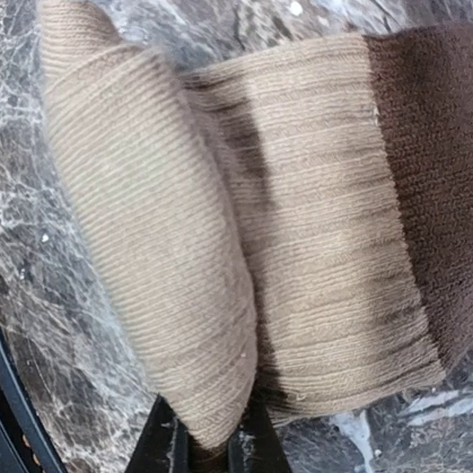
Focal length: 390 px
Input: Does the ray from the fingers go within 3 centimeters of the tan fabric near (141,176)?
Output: no
